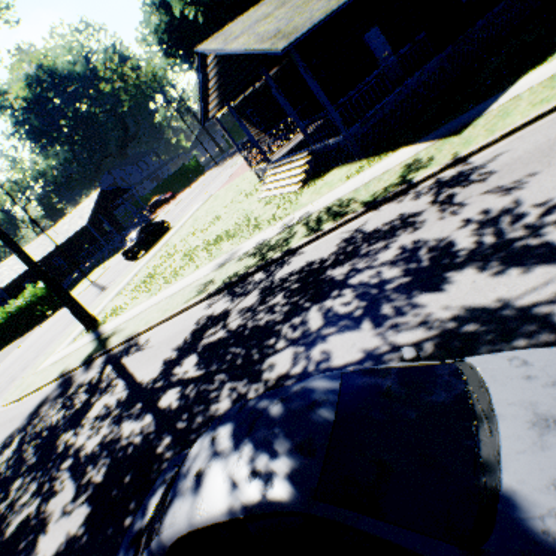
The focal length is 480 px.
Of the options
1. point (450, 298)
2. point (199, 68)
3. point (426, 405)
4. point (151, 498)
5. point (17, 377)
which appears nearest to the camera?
point (426, 405)

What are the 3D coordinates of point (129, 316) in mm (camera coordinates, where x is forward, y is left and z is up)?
(19779, 6136, -1554)

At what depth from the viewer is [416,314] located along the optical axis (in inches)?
276

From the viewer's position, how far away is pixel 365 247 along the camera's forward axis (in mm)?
10247

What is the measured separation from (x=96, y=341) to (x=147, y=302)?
265 cm

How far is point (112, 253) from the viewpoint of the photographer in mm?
55833

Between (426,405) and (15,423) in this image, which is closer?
(426,405)

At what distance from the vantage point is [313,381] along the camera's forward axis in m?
4.23

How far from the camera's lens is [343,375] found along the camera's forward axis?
4141 mm

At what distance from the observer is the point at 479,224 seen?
795cm

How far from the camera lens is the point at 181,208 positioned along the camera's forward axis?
155 feet

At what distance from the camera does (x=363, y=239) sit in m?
10.7

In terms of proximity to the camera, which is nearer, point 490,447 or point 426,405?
point 490,447

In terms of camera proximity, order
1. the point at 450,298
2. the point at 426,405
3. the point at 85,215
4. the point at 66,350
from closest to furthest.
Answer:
the point at 426,405
the point at 450,298
the point at 66,350
the point at 85,215

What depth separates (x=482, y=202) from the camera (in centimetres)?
852

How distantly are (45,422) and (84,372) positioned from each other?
7.98ft

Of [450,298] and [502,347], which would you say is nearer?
[502,347]

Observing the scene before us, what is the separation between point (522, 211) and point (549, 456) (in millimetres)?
5439

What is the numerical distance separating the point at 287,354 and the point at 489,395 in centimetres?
519

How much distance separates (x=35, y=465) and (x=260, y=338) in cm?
729

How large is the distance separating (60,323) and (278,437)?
33.1 metres

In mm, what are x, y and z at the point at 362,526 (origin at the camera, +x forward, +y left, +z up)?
(2971, -521, -1534)

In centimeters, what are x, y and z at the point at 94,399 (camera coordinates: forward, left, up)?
(1367, 521, -345)
